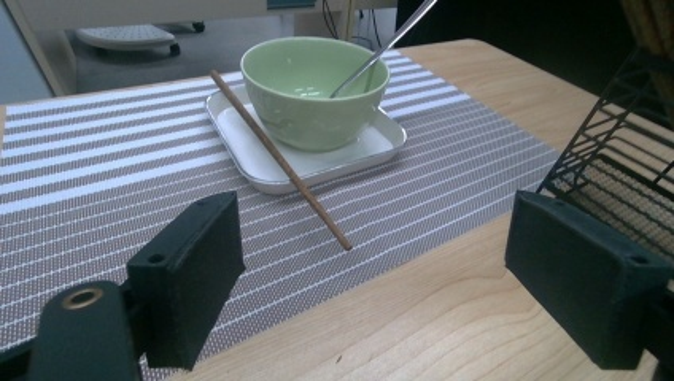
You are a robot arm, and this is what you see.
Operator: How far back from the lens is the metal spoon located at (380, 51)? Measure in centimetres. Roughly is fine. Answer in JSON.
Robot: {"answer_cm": 31}
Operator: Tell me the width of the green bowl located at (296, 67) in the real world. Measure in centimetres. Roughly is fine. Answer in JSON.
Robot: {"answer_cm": 10}
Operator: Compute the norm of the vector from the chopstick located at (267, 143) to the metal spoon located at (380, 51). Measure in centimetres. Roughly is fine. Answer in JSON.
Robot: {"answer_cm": 13}
